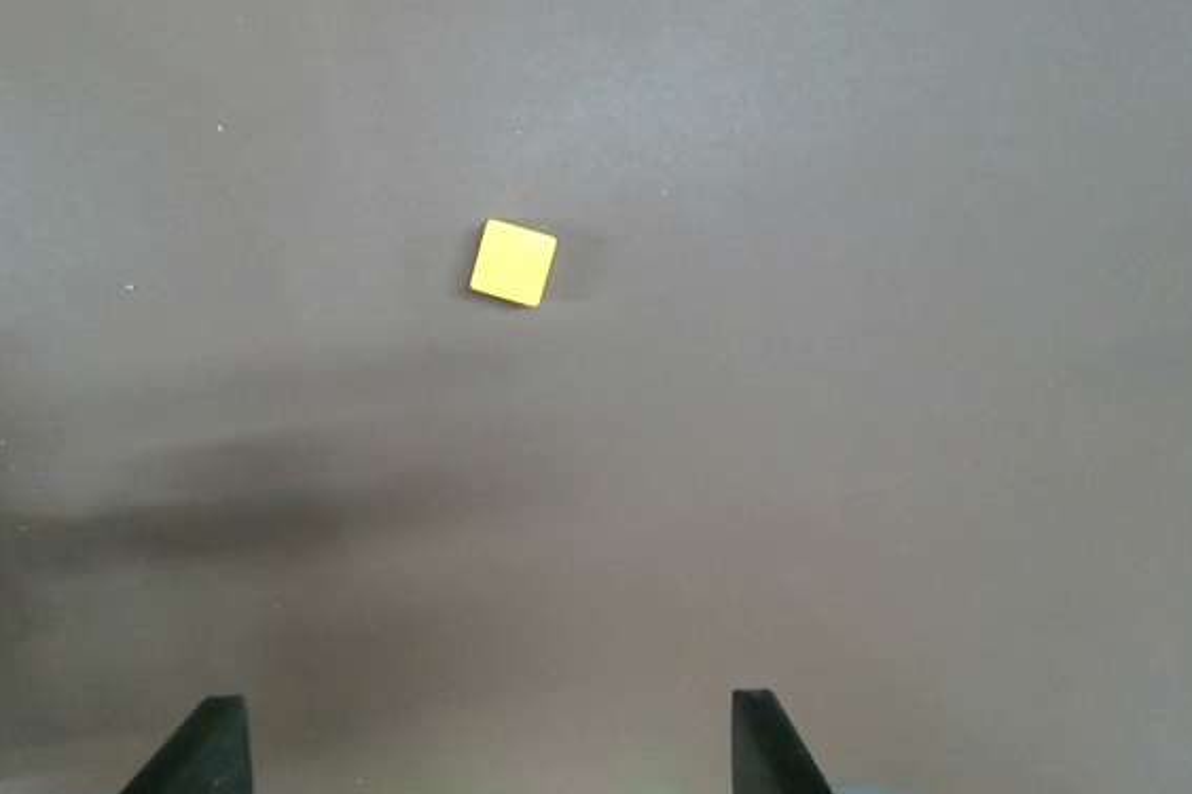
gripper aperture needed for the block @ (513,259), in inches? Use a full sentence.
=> The breadth of the block @ (513,259) is about 2.1 inches.
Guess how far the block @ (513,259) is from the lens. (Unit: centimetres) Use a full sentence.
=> The block @ (513,259) sits 58.5 centimetres from the camera.
